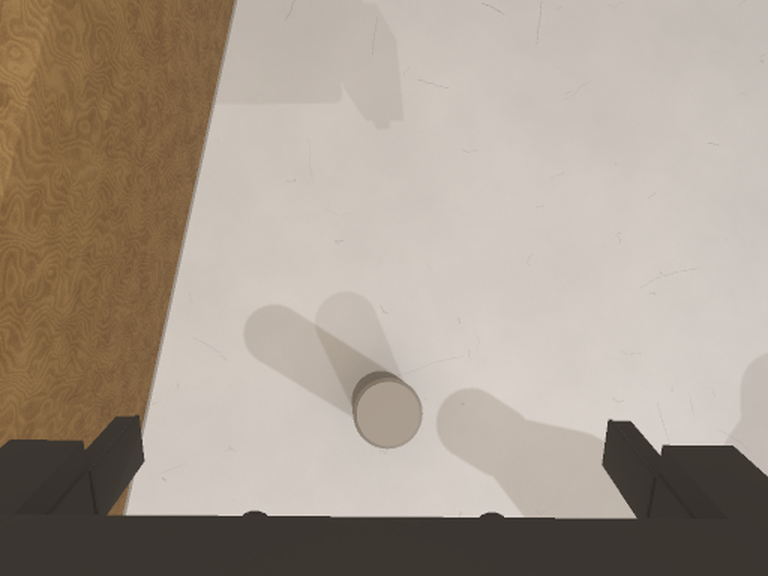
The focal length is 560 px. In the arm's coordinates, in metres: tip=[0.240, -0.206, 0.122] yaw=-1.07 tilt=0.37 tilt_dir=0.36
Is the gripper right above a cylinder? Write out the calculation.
Cylinder: at (386, 410)
Spot straight below the gripper: (362, 397)
Offset right in the picture ≈ 0.009 m
Offset up in the picture ≈ -0.004 m
Picture right, in the arm's axes = (cos(yaw), sin(yaw)) = (cos(-1.07), sin(-1.07)) = (0.480, -0.877)
Picture up, in the arm's axes = (-sin(yaw), cos(yaw)) = (0.877, 0.480)
Move = offset right × picture right + offset up × picture up = 0.009 × (0.480, -0.877) + (-0.004) × (0.877, 0.480) = (0.001, -0.010) m
New position = tip + move = (0.240, -0.206) + (0.001, -0.010) = (0.241, -0.216) m
Length of the move = √(0.001² + (-0.010)²) = 0.010 m
Lined up (within 0.02 m)? 0.010 < 0.02, so yes
